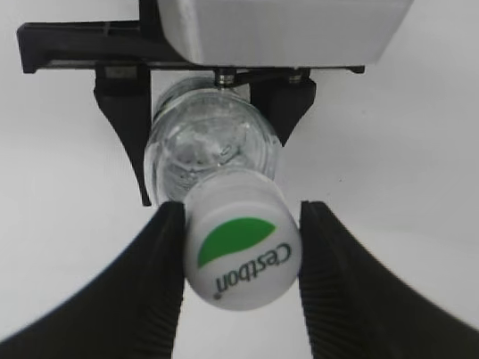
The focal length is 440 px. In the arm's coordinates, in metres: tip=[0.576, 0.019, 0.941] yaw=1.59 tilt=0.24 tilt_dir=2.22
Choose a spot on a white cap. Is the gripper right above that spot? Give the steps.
White cap: at (243, 246)
Spot straight below the gripper: (244, 236)
Gap right in the image ≈ -0.003 m
Gap up in the image ≈ 0.002 m
Image right, in the arm's axes = (cos(yaw), sin(yaw)) = (cos(1.59), sin(1.59)) = (-0.019, 1.000)
Image up, in the arm's axes = (-sin(yaw), cos(yaw)) = (-1.000, -0.019)
Move = gap right * image right + gap up * image up = -0.003 * (-0.019, 1.000) + 0.002 * (-1.000, -0.019) = (-0.002, -0.003) m
Goal = tip + move = (0.576, 0.019) + (-0.002, -0.003) = (0.574, 0.016) m
Length of the move = sqrt((-0.002)^2 + (-0.003)^2) = 0.004 m
Lined up (within 0.02 m)? 0.004 < 0.02, so yes
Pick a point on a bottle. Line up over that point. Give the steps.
Bottle: at (211, 152)
Spot straight below the gripper: (244, 236)
Gap right in the image ≈ -0.001 m
Gap up in the image ≈ 0.008 m
Image right, in the arm's axes = (cos(yaw), sin(yaw)) = (cos(1.59), sin(1.59)) = (-0.019, 1.000)
Image up, in the arm's axes = (-sin(yaw), cos(yaw)) = (-1.000, -0.019)
Move = gap right * image right + gap up * image up = -0.001 * (-0.019, 1.000) + 0.008 * (-1.000, -0.019) = (-0.008, -0.001) m
Goal = tip + move = (0.576, 0.019) + (-0.008, -0.001) = (0.568, 0.018) m
Length of the move = sqrt((-0.008)^2 + (-0.001)^2) = 0.008 m
Lined up before moving (within 0.02 m)? 0.008 < 0.02, so yes
